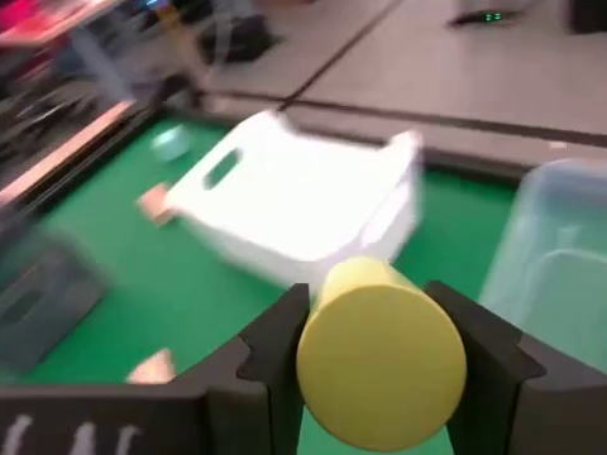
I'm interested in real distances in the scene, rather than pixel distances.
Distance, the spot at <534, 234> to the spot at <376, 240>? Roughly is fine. A string stretched from the spot at <534, 234> to the spot at <376, 240> would measure 109 mm.
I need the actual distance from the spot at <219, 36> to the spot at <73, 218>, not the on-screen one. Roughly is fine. Measured in 3D, the distance from the spot at <219, 36> to the spot at <73, 218> is 2774 mm.
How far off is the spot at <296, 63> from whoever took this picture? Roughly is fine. The camera sees the spot at <296, 63> at a depth of 2712 mm.
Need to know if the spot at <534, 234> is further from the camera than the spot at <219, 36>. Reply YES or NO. NO
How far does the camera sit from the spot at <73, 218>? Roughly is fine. From the viewpoint of this photo, the spot at <73, 218> is 571 mm away.
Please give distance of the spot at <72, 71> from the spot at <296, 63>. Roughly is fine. The direct distance between the spot at <72, 71> and the spot at <296, 63> works out to 1673 mm.
